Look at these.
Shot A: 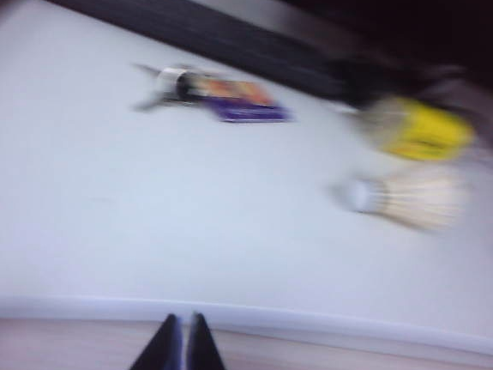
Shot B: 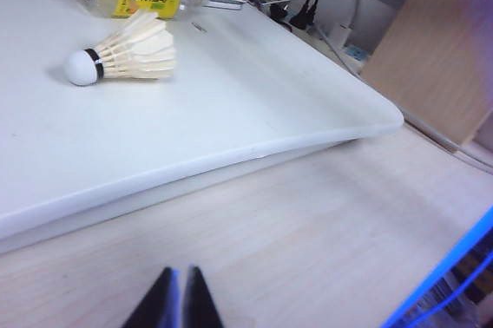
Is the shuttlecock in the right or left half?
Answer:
left
